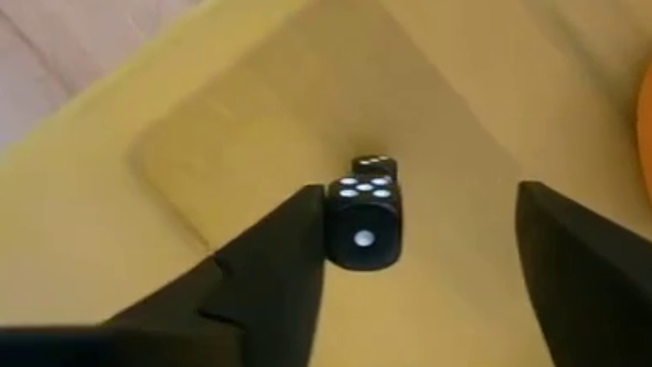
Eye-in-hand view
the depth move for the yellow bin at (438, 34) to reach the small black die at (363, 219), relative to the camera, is closer
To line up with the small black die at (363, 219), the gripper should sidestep left.
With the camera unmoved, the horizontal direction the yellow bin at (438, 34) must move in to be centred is left.
